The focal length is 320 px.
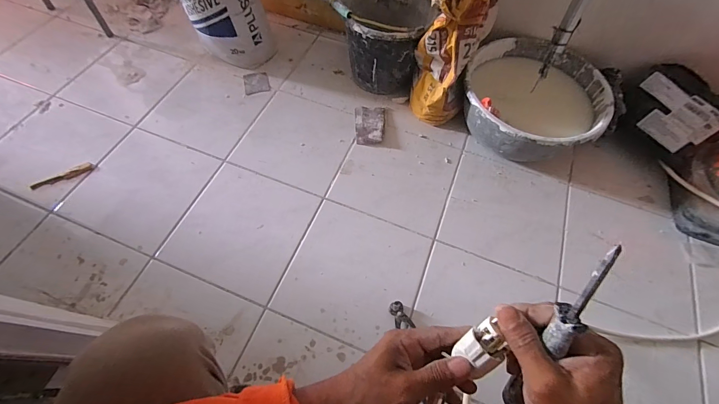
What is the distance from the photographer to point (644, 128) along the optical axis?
88.5cm

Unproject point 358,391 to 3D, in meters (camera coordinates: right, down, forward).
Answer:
(-0.001, 0.164, 0.282)

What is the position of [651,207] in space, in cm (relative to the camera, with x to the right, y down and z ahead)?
(78.3, 1.6, 87.2)

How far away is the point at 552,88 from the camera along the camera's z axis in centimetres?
87.1

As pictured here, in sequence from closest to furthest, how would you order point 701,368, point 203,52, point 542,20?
1. point 701,368
2. point 542,20
3. point 203,52

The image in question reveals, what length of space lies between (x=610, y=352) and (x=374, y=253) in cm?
56.0

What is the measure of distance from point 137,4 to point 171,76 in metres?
0.369

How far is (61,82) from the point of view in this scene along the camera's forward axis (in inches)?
41.14

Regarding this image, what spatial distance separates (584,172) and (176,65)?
4.395 feet

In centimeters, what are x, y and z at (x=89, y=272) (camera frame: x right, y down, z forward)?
(-62.2, 16.2, 75.0)

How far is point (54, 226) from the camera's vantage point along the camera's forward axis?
80.7 centimetres

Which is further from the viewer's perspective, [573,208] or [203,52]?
[203,52]

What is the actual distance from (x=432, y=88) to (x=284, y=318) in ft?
2.312

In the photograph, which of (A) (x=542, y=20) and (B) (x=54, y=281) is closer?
(B) (x=54, y=281)

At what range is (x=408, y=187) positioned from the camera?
882 millimetres

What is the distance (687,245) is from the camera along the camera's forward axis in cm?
82.5

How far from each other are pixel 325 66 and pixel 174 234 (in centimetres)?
71.0

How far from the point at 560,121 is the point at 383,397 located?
87.4 centimetres

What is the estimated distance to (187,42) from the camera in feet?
3.990

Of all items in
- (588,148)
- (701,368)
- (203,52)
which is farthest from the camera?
(203,52)

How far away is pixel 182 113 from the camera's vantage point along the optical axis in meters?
0.996

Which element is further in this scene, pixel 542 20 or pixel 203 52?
pixel 203 52

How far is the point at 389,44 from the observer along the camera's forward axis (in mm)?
860
